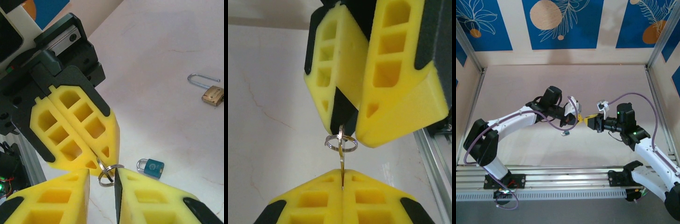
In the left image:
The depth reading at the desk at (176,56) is 16.1 in.
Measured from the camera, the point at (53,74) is 4.4 in away.
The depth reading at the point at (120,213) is 3.0 in.
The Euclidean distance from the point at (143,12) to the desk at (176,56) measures 10.8 in.
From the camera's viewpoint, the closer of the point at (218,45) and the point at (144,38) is the point at (218,45).
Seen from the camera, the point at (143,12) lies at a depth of 23.5 in.
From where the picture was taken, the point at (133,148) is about 13.2 in away.
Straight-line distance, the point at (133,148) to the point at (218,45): 10.2 in.
